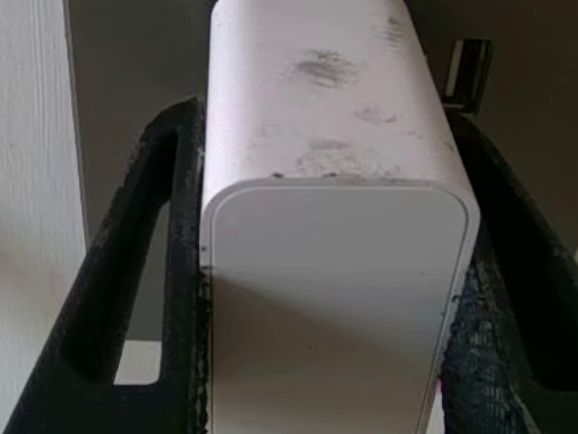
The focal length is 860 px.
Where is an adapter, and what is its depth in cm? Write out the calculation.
Location: (334, 207)
Opposite edges: (200, 237), (473, 249)
Apparent span = sqrt((473 - 200)^2 + (249 - 237)^2) = 273 px
Physical span ≈ 3.0 cm
Depth = focal length * physical span / apparent span = 860 * 3.0 / 273 = 9.5 cm
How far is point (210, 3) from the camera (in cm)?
12.7
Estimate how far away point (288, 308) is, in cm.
10.0
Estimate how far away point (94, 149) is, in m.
0.14
